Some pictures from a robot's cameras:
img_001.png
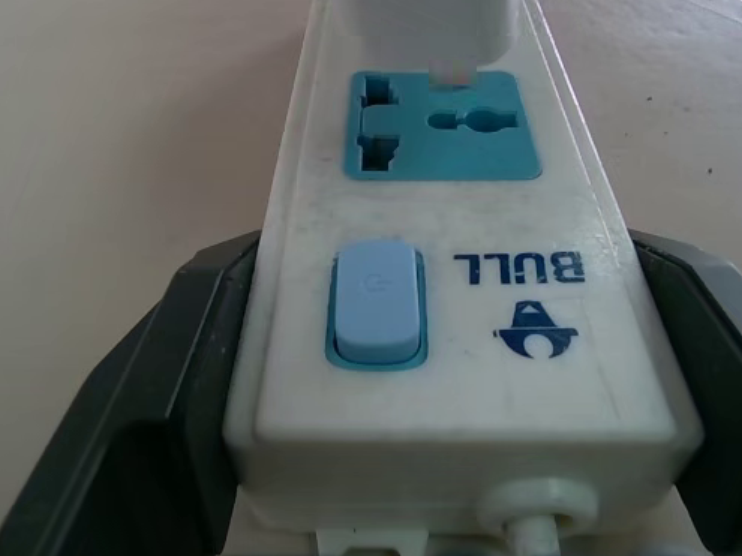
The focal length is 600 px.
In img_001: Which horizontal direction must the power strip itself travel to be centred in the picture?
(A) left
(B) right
A
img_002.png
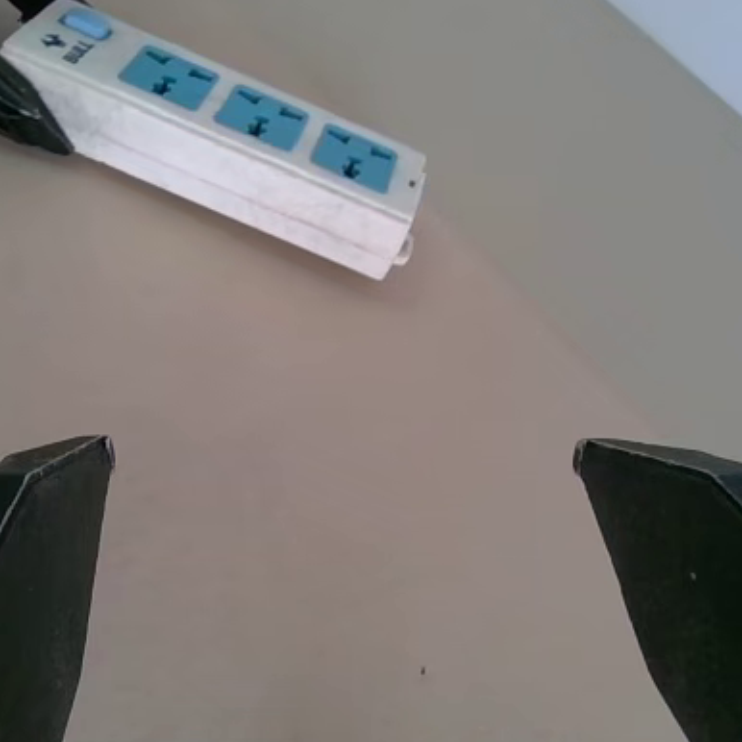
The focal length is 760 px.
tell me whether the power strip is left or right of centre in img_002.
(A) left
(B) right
A
